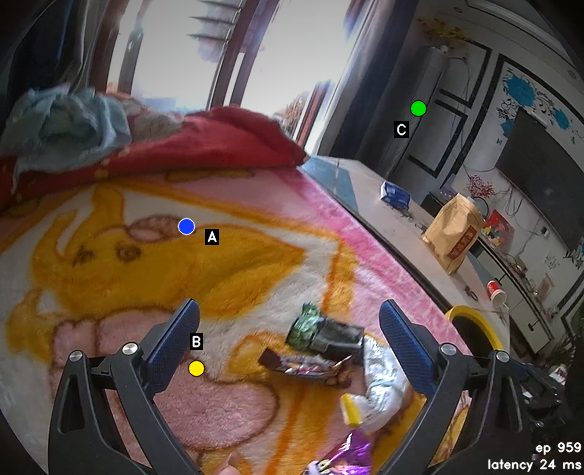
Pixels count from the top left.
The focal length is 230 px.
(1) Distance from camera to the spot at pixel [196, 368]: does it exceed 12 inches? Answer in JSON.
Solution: {"value": false}
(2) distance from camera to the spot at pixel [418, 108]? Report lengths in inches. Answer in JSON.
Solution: {"value_in": 63.0}
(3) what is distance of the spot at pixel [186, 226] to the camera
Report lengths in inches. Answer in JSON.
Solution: {"value_in": 9.5}
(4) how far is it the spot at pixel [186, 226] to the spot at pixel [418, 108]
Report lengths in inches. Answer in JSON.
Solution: {"value_in": 89.3}
